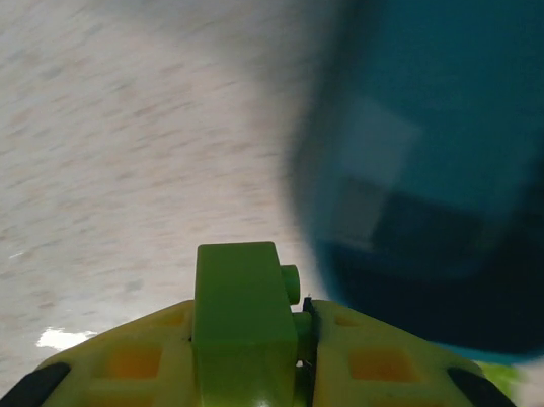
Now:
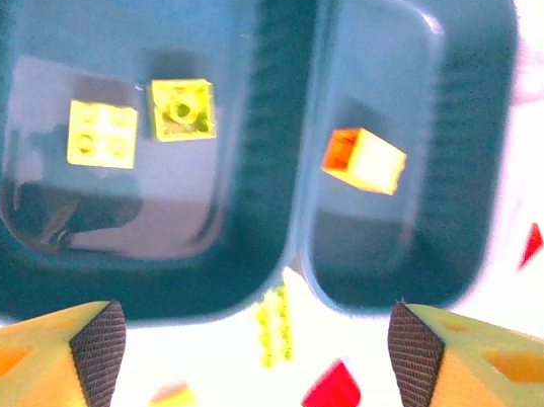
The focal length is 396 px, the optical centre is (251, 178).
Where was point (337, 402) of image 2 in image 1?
out of view
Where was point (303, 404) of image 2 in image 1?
out of view
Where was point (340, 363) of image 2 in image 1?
out of view
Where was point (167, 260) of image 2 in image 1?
[425, 268]
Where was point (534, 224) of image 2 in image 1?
out of view
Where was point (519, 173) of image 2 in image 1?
out of view
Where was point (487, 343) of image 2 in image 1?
on the gripper
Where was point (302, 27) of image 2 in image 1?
out of view
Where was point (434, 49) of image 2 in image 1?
out of view
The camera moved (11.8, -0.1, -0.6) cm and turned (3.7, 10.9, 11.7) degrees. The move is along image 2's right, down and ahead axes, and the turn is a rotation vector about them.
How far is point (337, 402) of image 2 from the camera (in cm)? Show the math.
Same point in image 1: out of view, so can't triangulate
Depth by eye ≈ 30.6 cm
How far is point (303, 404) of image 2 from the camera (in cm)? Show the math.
Same point in image 1: out of view, so can't triangulate
Depth by eye ≈ 30.2 cm
